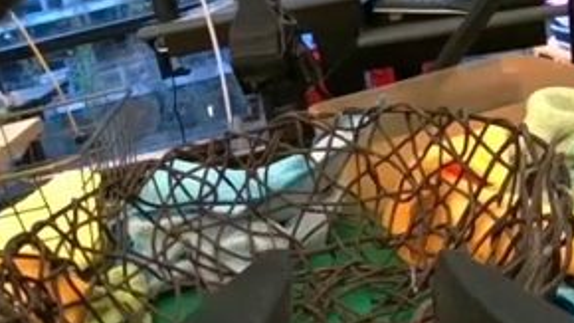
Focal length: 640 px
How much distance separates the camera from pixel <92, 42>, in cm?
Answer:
Approx. 349.9 cm.
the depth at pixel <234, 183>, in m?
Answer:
Approx. 0.512 m.
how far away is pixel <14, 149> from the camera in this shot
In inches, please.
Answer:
Approx. 46.2 in.
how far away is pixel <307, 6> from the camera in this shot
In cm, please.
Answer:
Approx. 107.8 cm.
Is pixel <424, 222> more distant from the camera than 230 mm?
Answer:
Yes.
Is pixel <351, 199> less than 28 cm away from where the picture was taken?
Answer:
No.
